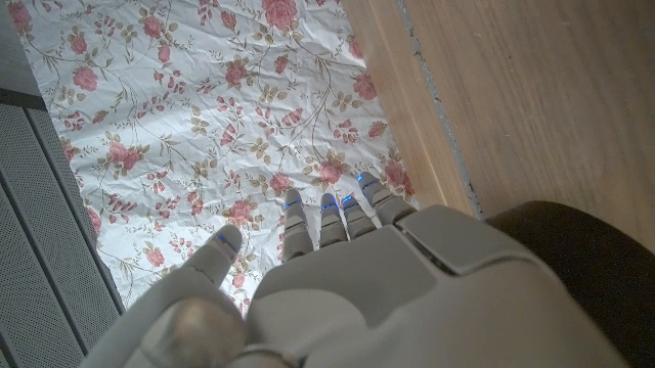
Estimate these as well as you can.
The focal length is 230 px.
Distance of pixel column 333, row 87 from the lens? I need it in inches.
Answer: Roughly 21.7in
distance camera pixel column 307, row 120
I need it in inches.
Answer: Roughly 21.7in
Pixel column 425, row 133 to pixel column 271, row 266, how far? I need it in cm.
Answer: Roughly 42.0cm
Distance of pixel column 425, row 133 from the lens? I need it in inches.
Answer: Roughly 14.2in
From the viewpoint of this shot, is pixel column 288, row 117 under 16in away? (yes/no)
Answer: No
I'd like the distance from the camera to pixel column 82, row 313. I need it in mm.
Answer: Roughly 1078mm
